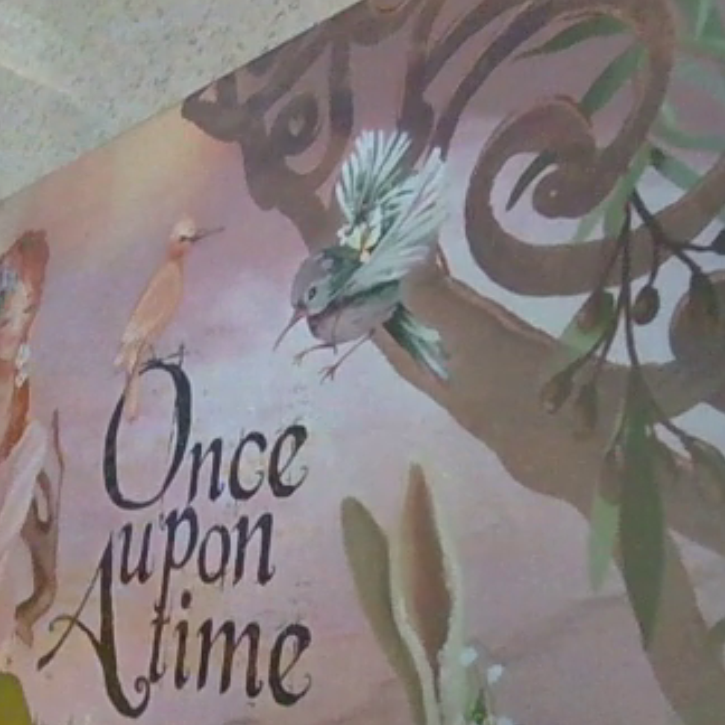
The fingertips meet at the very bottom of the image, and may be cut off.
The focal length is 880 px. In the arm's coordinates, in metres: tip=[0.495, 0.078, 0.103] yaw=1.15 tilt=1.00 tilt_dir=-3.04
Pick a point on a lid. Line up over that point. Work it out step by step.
Lid: at (441, 518)
Spot straight below the gripper: (455, 714)
Error right in the image ≈ -0.001 m
Error up in the image ≈ 0.022 m
Image right, in the arm's axes = (cos(yaw), sin(yaw)) = (cos(1.15), sin(1.15)) = (0.408, 0.913)
Image up, in the arm's axes = (-sin(yaw), cos(yaw)) = (-0.913, 0.408)
Move = error right · image right + error up · image up = -0.001 · (0.408, 0.913) + 0.022 · (-0.913, 0.408) = (-0.020, 0.008) m
Goal = tip + move = (0.495, 0.078) + (-0.020, 0.008) = (0.475, 0.086) m
Length of the move = √((-0.020)² + 0.008²) = 0.022 m
Lined up already (within 0.02 m)? 0.022 ≥ 0.02, so no
